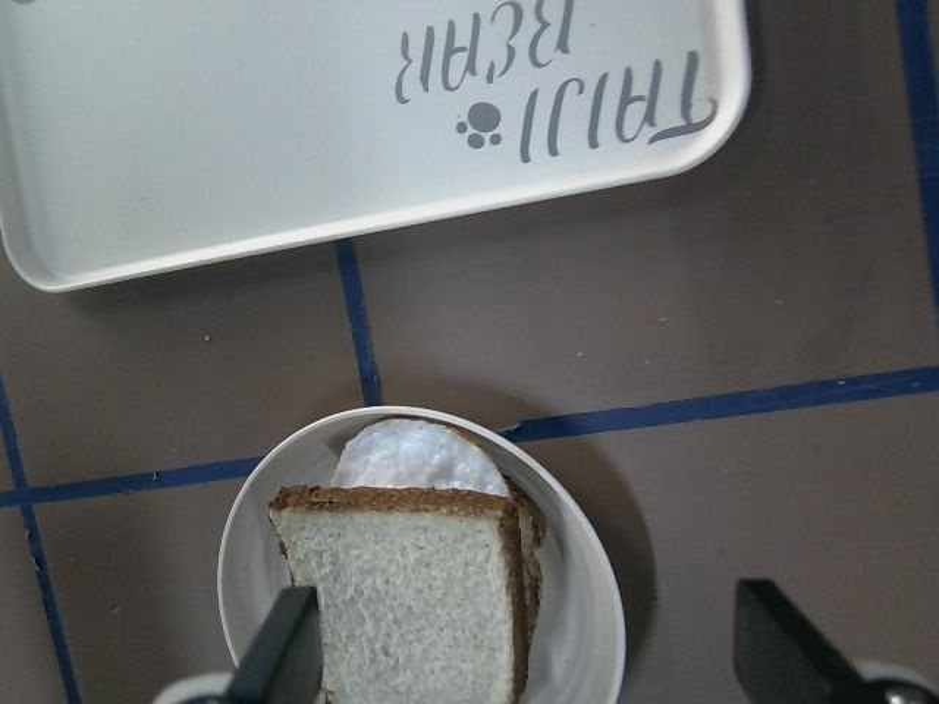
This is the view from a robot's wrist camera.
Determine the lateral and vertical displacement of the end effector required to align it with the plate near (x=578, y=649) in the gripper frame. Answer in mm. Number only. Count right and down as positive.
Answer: +37, +98
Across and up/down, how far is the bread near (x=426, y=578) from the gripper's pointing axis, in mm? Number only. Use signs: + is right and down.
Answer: -31, +49
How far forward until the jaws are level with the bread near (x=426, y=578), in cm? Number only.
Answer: 11.6
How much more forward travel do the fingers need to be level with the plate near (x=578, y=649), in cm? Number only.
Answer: 14.8
